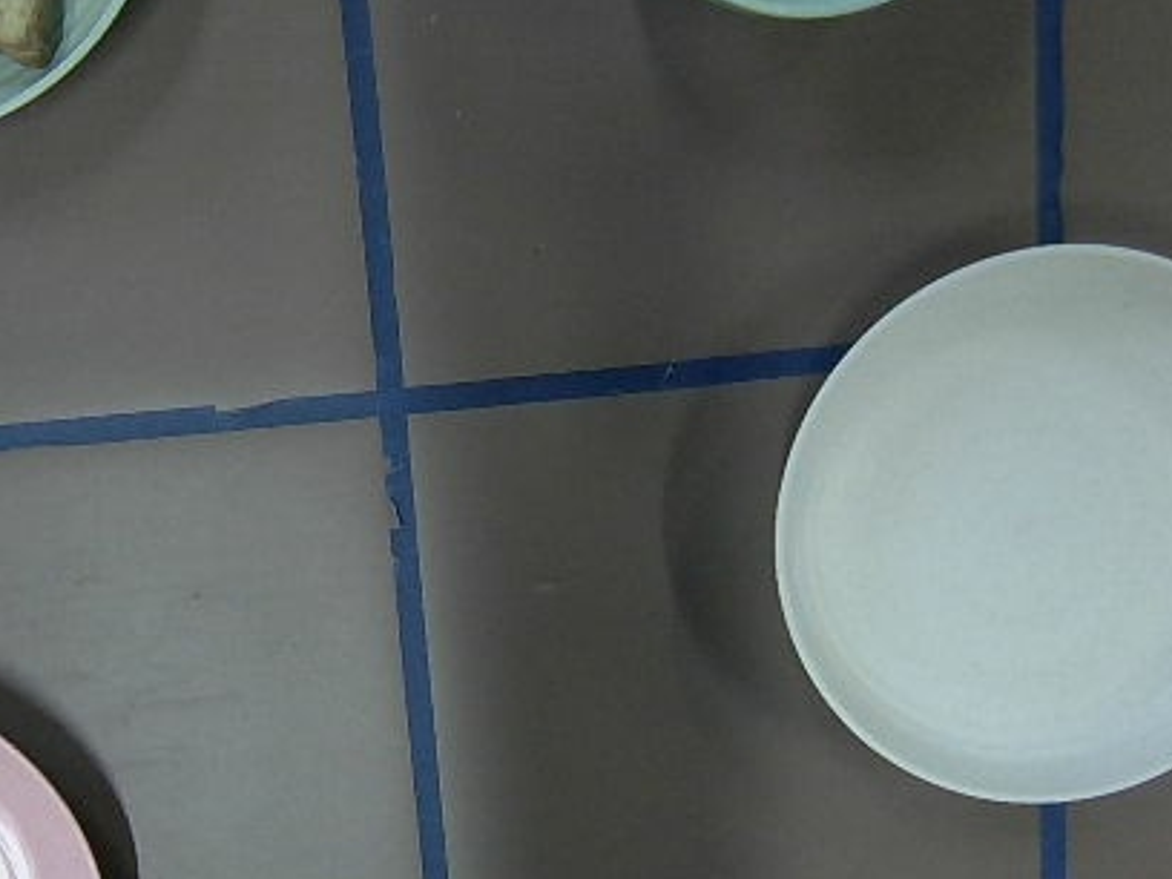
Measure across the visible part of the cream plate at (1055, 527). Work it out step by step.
Real span ≈ 20.3 cm
Edge pixels: (1052, 245), (1052, 802)
Span in the image = 802 - 245 = 557 px
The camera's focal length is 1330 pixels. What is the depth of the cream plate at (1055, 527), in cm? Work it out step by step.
Depth = focal length * real span / span in the image = 1330 * 20.3 / 557 = 48.5 cm
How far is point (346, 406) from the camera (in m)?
0.492
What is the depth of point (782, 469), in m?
0.495
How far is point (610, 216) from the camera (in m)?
0.480
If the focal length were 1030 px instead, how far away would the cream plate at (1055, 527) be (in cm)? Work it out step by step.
Depth = focal length * real span / span in the image = 1030 * 20.3 / 557 = 37.5 cm
